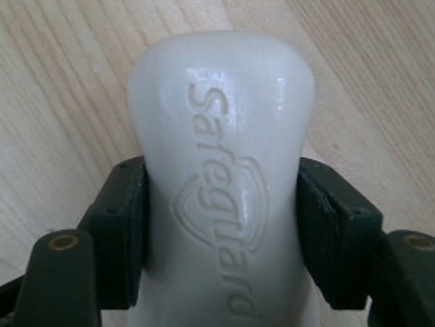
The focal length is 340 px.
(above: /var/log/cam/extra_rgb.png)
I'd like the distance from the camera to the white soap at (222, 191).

7.8 centimeters

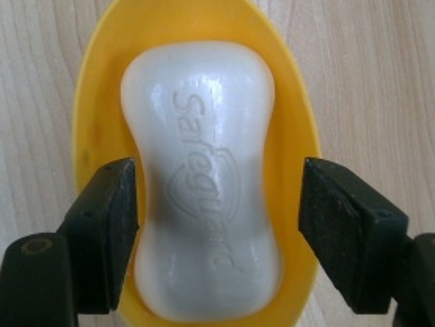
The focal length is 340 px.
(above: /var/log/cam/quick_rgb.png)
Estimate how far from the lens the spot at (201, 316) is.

11.1 centimeters

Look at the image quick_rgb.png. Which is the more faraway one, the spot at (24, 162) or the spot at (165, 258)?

the spot at (24, 162)

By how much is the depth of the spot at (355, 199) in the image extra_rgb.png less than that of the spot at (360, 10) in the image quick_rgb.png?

9.1 centimeters

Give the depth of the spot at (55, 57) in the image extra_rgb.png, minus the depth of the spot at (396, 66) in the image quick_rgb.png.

-5.7 centimeters

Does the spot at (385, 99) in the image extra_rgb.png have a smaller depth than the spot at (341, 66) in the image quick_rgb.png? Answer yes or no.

yes

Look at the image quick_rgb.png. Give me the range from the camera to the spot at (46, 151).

15.3 centimeters

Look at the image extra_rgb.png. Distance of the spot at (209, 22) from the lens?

11.4 centimeters

